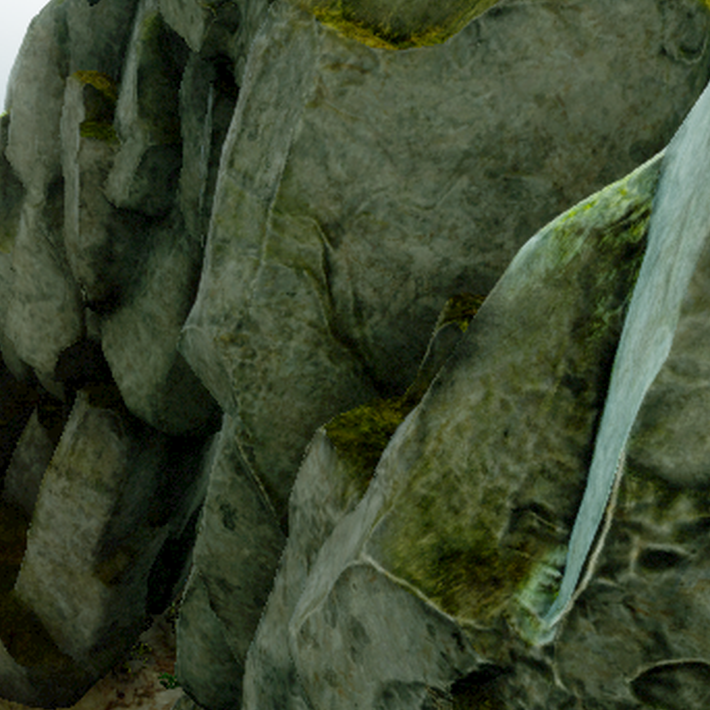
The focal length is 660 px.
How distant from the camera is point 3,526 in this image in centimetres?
1437

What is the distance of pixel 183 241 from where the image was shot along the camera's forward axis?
9711 millimetres

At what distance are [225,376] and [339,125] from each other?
182 cm

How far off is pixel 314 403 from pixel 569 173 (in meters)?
2.23

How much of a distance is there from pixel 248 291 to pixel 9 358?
41.6 ft

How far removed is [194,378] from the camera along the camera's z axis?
11.0 meters

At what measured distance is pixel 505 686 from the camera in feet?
6.99

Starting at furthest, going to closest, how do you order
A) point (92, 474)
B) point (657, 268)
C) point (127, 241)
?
point (92, 474) > point (127, 241) > point (657, 268)

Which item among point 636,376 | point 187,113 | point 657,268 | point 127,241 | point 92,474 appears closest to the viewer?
point 636,376

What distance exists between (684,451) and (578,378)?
583 mm

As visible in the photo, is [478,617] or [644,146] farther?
[644,146]

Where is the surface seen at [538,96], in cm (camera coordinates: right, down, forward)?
(111, -156, 433)

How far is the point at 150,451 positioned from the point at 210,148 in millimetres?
7278

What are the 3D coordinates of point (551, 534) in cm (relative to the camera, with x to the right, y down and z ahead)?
(64, 60, 222)

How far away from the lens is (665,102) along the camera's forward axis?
14.4 ft

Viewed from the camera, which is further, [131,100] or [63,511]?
[63,511]

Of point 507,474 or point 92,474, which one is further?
point 92,474

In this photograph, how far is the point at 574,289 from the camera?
7.93 ft

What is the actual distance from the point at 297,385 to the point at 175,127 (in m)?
6.24

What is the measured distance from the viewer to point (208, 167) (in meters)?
7.75

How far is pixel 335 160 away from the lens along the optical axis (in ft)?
14.4

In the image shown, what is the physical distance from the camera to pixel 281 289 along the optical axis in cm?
451

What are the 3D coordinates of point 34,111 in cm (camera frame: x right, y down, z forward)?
(-557, -418, 1142)
